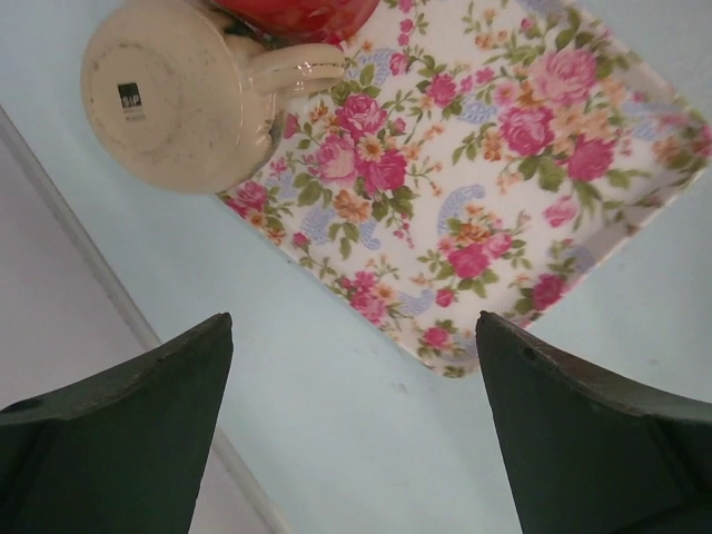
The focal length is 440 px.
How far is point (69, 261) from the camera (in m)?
0.38
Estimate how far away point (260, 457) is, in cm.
38.5
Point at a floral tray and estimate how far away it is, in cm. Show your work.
Position in the image: (490, 200)
Opposite edges: (348, 59), (594, 265)
Apparent size = sqrt((594 - 348)**2 + (265 - 59)**2) = 321 px
Real size ~ 19.3 cm
Distance = focal length * real size / apparent size = 440 * 19.3 / 321 = 26.5 cm
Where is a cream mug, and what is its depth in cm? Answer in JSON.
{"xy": [166, 95], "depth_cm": 19.7}
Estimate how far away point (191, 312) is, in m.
0.35
